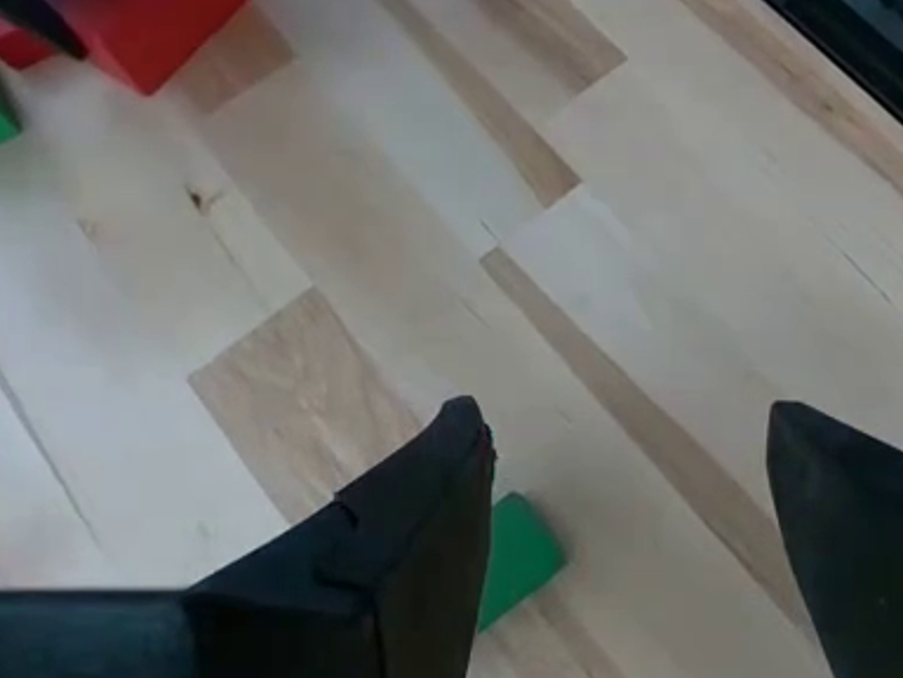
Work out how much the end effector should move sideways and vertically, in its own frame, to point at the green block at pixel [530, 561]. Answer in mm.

Move 18 millimeters to the left and 73 millimeters down.

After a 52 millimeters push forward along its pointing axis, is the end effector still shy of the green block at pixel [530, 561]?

yep

